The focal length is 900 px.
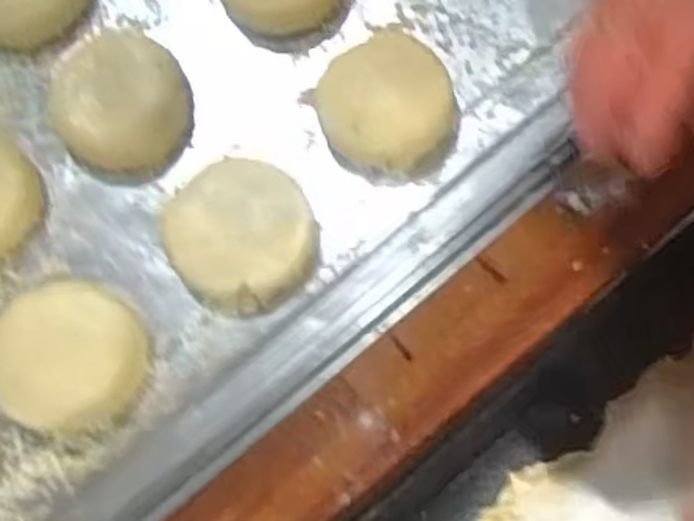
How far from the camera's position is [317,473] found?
417mm

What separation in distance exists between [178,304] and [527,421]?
19.1cm

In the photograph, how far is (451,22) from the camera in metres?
0.412

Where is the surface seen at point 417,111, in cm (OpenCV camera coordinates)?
(3.0, -6.4, 38.0)

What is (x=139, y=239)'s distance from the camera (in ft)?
1.301

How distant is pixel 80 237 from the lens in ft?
1.321

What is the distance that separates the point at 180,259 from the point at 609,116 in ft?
0.609

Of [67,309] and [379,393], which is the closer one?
[67,309]

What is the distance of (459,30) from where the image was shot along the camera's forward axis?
1.349 ft

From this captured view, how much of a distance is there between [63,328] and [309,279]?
0.323 feet

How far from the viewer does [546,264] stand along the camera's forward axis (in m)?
0.429

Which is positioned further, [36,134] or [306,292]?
[36,134]

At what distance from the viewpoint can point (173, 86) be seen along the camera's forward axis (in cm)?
39.8

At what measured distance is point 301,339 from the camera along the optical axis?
0.336 metres

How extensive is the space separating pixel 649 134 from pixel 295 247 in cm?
15.9

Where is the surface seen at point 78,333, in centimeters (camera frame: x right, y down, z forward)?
(-10.5, 2.8, 37.2)

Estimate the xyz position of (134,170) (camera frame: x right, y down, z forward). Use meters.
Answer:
(-0.093, -0.040, 0.408)

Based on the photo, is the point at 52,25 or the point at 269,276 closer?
the point at 269,276

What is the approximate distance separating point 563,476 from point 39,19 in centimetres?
33.8

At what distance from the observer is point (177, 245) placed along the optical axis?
0.377m

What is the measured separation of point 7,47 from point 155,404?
18.5 cm
